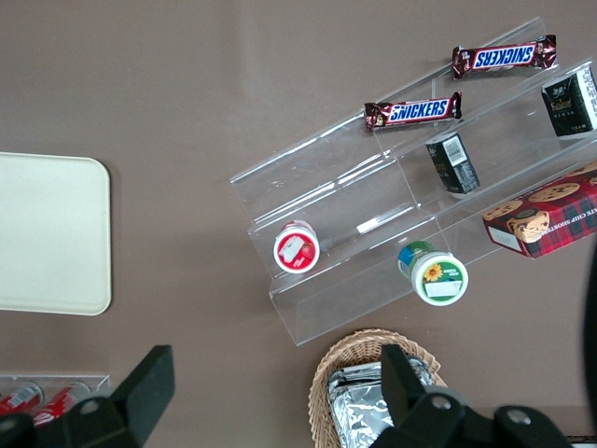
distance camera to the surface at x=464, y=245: 51.5 centimetres
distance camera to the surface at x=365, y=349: 60.8 centimetres
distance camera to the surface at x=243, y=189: 57.2 centimetres
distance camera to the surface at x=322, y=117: 55.4 centimetres
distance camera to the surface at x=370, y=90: 54.9 centimetres
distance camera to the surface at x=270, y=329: 61.5 centimetres
